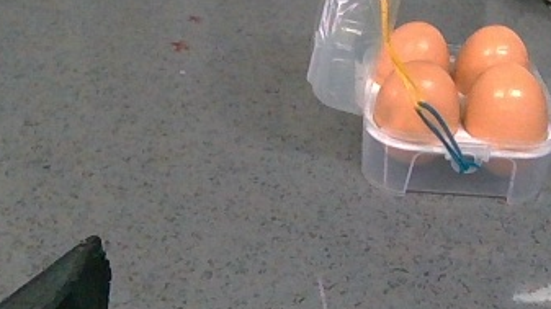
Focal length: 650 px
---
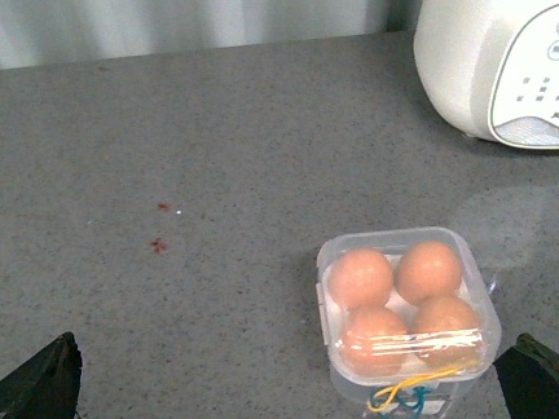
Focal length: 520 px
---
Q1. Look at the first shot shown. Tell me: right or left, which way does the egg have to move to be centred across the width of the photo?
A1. left

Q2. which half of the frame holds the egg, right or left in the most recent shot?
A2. right

